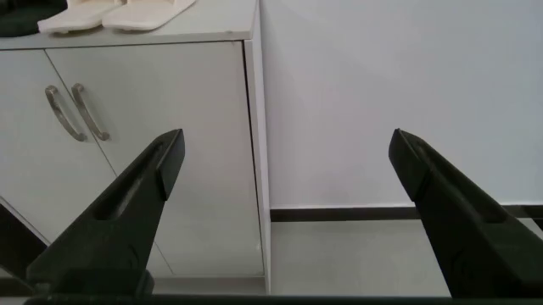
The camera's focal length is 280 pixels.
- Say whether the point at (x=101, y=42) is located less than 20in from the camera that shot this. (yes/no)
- Yes
